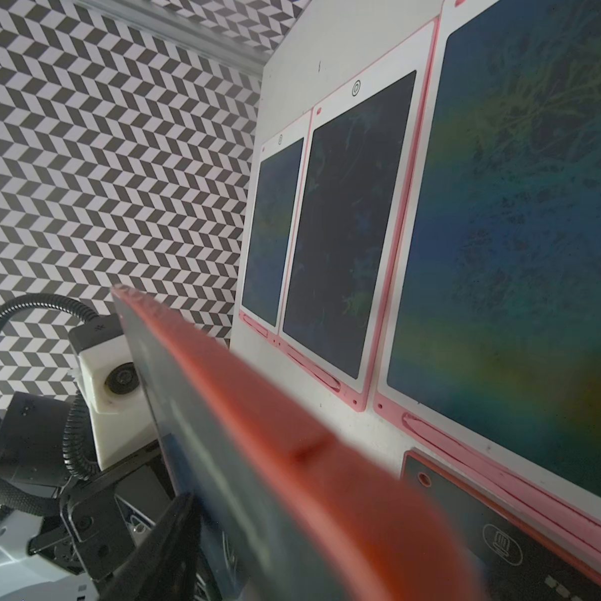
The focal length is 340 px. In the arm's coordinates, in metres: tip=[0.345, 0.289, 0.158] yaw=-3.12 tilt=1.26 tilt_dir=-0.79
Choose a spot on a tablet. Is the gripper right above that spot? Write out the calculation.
Tablet: at (361, 121)
Where the gripper would land: (551, 471)
Offset right in the picture ≈ -0.088 m
Offset up in the picture ≈ 0.261 m
Picture right, in the arm's axes = (cos(yaw), sin(yaw)) = (cos(-3.12), sin(-3.12)) = (-1.000, -0.022)
Picture up, in the arm's axes = (-sin(yaw), cos(yaw)) = (0.022, -1.000)
Move = offset right × picture right + offset up × picture up = -0.088 × (-1.000, -0.022) + 0.261 × (0.022, -1.000) = (0.094, -0.259) m
Target = tip + move = (0.345, 0.289) + (0.094, -0.259) = (0.439, 0.030) m
Distance to move = √(0.094² + (-0.259)²) = 0.276 m
Lined up (within 0.02 m)? 0.276 ≥ 0.02, so no
